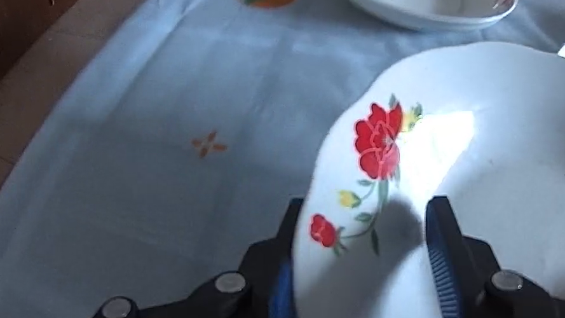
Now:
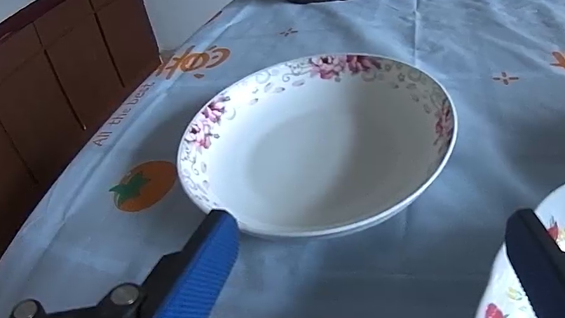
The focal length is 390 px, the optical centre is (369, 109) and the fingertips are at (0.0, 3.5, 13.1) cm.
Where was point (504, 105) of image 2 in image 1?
out of view
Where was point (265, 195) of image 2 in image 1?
[393, 2]
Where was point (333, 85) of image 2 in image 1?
out of view
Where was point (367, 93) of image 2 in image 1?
out of view
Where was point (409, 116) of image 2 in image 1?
out of view
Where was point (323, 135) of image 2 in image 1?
out of view
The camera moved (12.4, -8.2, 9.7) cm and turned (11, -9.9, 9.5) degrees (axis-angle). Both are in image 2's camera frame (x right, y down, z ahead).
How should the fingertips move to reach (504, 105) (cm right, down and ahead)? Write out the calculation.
Same point in image 1: out of view, so can't triangulate
Depth by eye ≈ 28.2 cm
Right of the camera ≈ 10.3 cm
Down from the camera ≈ -0.3 cm
Offset = (right, down, depth) - fingertips = (10.3, -0.3, 28.2) - (0.0, 3.5, 13.1) = (10.3, -3.8, 15.1) cm
Would closing now pinch that exact spot? no
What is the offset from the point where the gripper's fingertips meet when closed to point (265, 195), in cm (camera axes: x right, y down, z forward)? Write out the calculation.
Same point in image 1: (393, 2)
Lens distortion: small
With the camera's turn undone = (393, 2) rotated by (-11, 9.9, -9.5) degrees = (448, 70)
Shift in x = 448 - 265 = 183 px
Pixels from centre = 448 - 369 = 79 px
Depth = (focal length · move right - pixels from centre · move ahead) / shift = (390 · 12.4 - 79 · 9.7) / 183 = (4836 - 766.3) / 183 = 4069.7 / 183 = 22.2 cm
Right of the camera ≈ -6.2 cm
Down from the camera ≈ 5.1 cm
Offset = (right, down, depth) - fingertips = (-6.2, 5.1, 22.2) - (0.0, 3.5, 13.1) = (-6.2, 1.6, 9.1) cm
Would closing now pinch that exact spot? no
